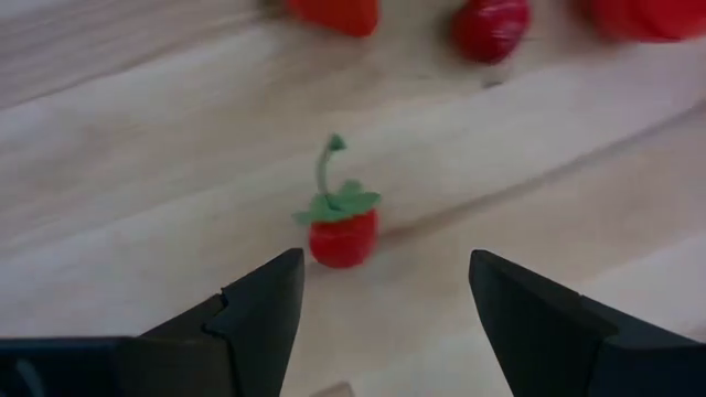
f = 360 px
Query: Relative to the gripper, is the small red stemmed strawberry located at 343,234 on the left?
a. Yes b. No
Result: a.
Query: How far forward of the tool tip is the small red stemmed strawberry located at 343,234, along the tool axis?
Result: 9 mm
